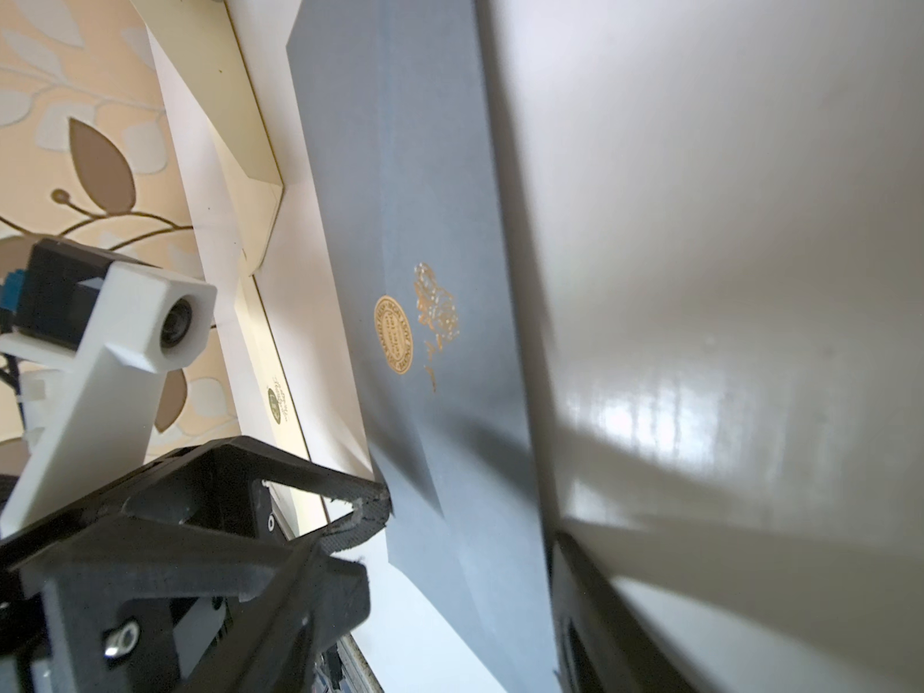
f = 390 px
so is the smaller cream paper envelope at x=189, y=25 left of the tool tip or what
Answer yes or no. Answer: yes
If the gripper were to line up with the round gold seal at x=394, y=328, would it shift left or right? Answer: left
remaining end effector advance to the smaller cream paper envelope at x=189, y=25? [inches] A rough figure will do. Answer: 7 inches
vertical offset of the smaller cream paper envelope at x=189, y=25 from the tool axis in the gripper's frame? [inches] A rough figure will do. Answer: 5 inches up
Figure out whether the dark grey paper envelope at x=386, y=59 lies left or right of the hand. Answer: left
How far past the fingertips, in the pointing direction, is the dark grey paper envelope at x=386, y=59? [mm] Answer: 62 millimetres
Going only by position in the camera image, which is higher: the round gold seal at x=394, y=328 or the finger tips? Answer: the round gold seal at x=394, y=328
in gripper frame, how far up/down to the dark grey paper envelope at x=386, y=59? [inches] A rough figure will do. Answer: 4 inches up
